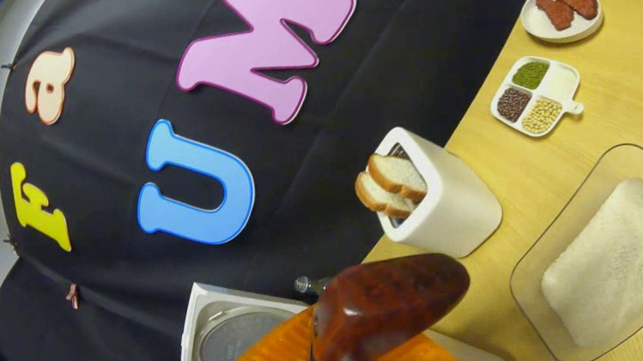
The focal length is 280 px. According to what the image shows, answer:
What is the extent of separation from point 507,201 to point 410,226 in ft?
0.605

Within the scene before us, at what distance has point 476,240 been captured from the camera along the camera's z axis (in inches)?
14.66

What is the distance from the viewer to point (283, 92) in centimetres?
55.4

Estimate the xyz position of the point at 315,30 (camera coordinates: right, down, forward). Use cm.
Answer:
(-1.8, -36.0, 49.8)

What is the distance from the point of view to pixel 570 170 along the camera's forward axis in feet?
0.885

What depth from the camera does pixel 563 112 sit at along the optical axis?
286 mm

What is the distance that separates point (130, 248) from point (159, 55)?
0.552 m

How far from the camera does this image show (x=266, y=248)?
0.695 m

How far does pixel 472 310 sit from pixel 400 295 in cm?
41.1

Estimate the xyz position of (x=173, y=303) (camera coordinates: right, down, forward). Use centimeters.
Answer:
(-42.9, 39.5, 62.3)

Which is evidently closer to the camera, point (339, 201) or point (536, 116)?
point (536, 116)

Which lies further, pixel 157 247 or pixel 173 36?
pixel 157 247

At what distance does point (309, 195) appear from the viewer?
26.12 inches

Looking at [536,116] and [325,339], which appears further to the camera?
[536,116]

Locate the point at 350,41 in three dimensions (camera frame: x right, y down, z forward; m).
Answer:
(0.058, -0.339, 0.516)

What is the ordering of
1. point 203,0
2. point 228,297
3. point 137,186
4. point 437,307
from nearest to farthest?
point 437,307, point 228,297, point 203,0, point 137,186

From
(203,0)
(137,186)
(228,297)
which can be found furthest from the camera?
(137,186)

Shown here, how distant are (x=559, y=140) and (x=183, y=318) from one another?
39.24 inches

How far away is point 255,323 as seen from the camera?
1.111ft

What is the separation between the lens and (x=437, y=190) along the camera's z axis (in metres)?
0.325

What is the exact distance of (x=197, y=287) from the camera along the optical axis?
0.312 metres

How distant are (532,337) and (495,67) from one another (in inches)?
23.84

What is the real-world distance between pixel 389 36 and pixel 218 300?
64.6 centimetres
